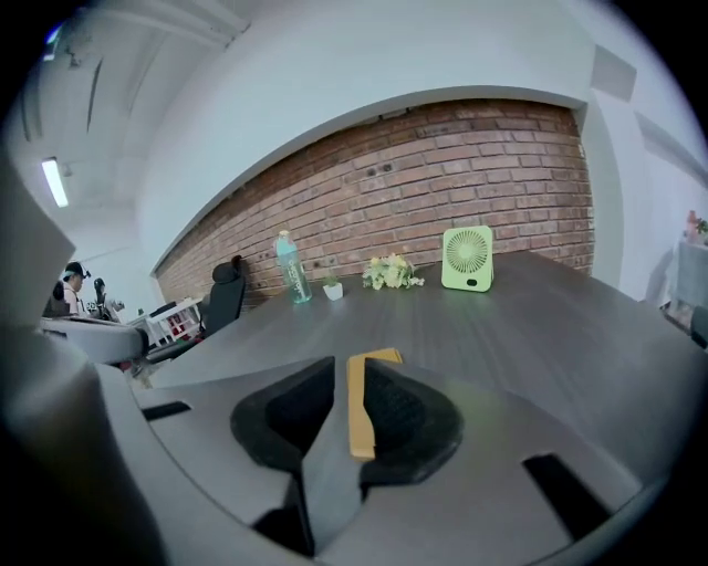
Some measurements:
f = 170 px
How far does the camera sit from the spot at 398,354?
235 mm.

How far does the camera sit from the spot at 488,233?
341 mm.

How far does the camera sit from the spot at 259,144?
632 mm.

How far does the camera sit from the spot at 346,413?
175 mm.

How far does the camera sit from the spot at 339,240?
817 mm.

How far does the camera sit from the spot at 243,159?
685 mm.

